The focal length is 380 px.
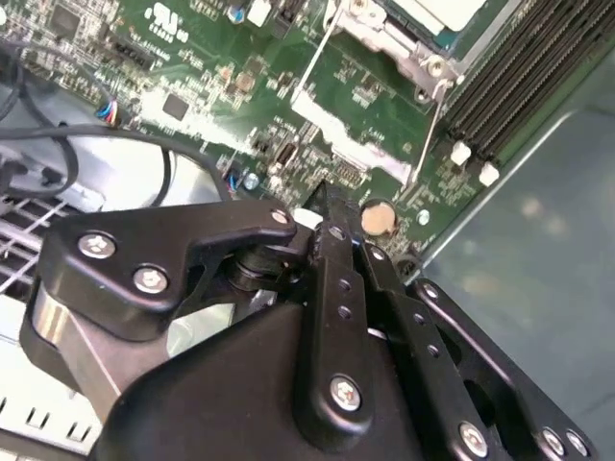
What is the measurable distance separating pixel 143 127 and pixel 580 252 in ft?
0.86

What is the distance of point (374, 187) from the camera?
0.708ft

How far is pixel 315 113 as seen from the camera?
149mm

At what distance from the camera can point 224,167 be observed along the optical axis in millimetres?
208

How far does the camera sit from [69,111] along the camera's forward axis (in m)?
0.20

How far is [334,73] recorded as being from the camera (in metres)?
0.19

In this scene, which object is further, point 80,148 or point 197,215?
point 80,148

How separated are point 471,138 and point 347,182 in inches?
2.69

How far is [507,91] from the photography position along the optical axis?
0.627 feet

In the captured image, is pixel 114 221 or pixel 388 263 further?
pixel 388 263

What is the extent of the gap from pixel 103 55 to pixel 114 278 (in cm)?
15.9

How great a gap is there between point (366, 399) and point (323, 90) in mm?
159

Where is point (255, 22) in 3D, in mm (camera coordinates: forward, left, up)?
(159, 22, 87)

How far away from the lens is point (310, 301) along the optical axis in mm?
89

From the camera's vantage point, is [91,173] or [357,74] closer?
[357,74]

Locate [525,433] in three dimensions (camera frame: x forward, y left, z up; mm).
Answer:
(85, -50, -47)

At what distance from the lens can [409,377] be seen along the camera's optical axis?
8.1 cm

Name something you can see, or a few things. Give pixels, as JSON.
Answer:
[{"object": "cpu", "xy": [437, 11]}]
